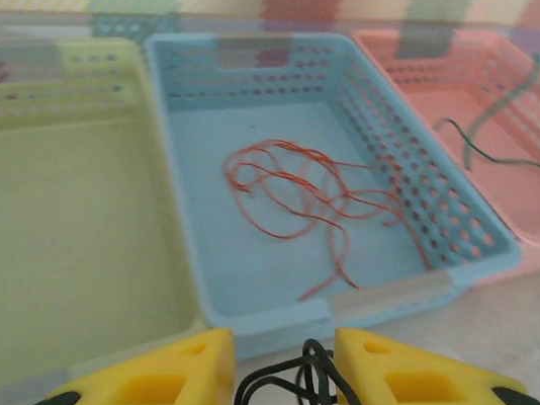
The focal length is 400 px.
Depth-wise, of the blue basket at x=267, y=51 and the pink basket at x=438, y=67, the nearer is the blue basket.
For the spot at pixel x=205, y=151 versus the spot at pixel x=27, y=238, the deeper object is the spot at pixel x=205, y=151.
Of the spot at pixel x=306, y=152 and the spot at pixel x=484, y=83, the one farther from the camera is the spot at pixel x=484, y=83.
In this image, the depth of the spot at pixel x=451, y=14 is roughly 48.2 cm.
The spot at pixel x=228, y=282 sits 29.8 cm from the camera.
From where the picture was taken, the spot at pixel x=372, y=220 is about 35.8 cm away.
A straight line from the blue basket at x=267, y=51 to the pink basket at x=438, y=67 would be 23.5 cm long.
